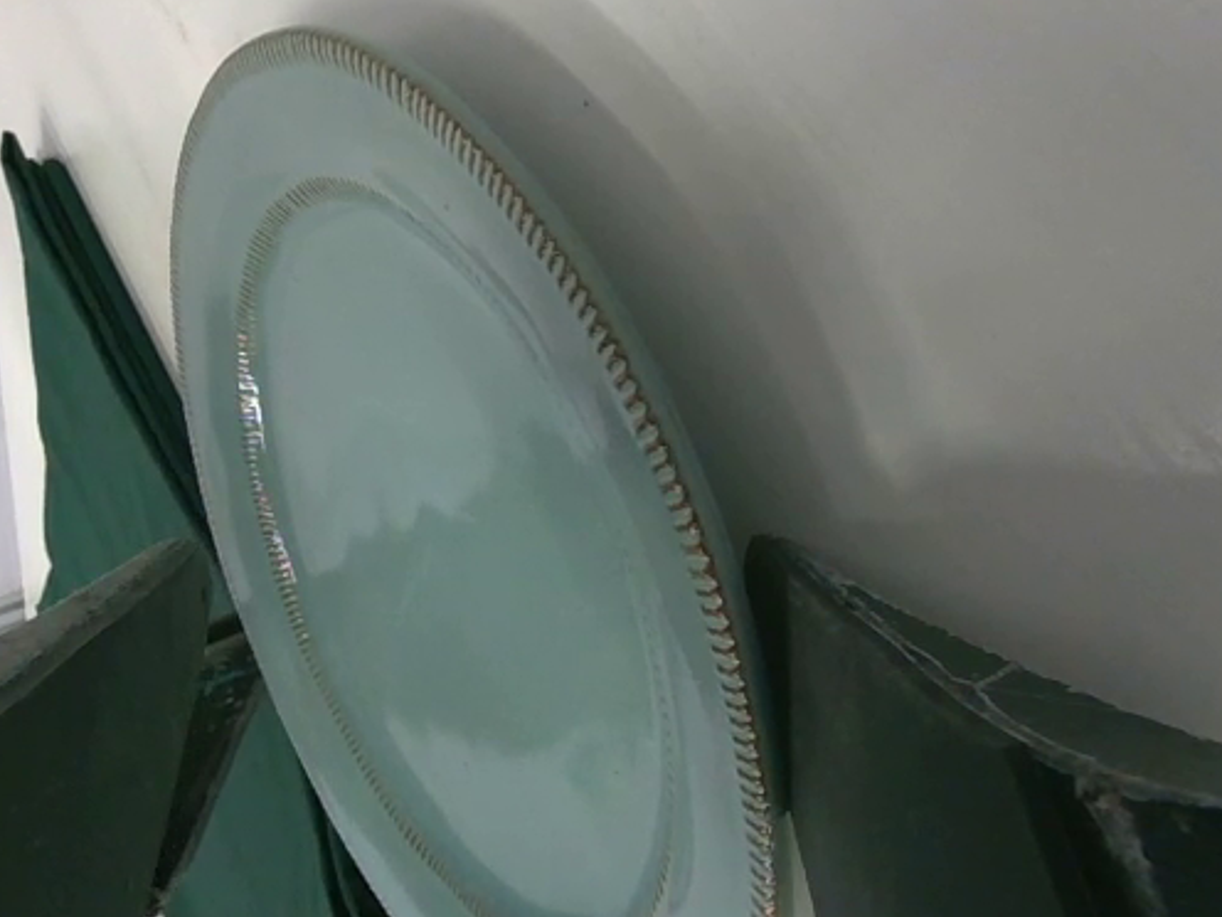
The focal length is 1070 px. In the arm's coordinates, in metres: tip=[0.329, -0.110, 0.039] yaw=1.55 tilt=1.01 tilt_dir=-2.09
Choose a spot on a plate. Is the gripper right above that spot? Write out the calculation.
Plate: at (479, 570)
Where the gripper would land: (606, 505)
Gap right in the picture ≈ -0.037 m
Gap up in the picture ≈ -0.034 m
Picture right, in the arm's axes = (cos(yaw), sin(yaw)) = (cos(1.55), sin(1.55)) = (0.021, 1.000)
Picture up, in the arm's axes = (-sin(yaw), cos(yaw)) = (-1.000, 0.021)
Move = gap right · picture right + gap up · picture up = -0.037 · (0.021, 1.000) + (-0.034) · (-1.000, 0.021) = (0.033, -0.038) m
Target = tip + move = (0.329, -0.110) + (0.033, -0.038) = (0.362, -0.148) m
Distance to move = √(0.033² + (-0.038)²) = 0.050 m
Lined up (within 0.02 m)? 0.050 ≥ 0.02, so no
